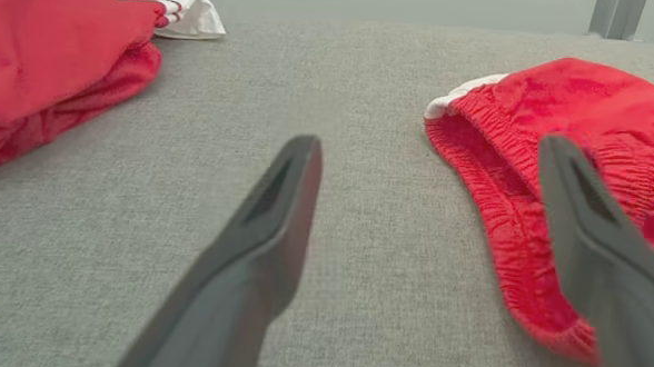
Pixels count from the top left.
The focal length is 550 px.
camera depth of the surface at column 1, row 356:
22.7 centimeters
camera depth of the surface at column 245, row 103:
34.7 centimeters
camera depth of the surface at column 121, row 108:
34.8 centimeters
camera depth of the surface at column 86, row 79:
31.6 centimeters
camera depth of the surface at column 377, row 33:
44.2 centimeters
camera depth of the surface at column 368, row 110:
33.8 centimeters
range to the surface at column 67, row 275:
25.3 centimeters
range the surface at column 121, row 108 to the surface at column 1, row 356:
16.3 centimeters
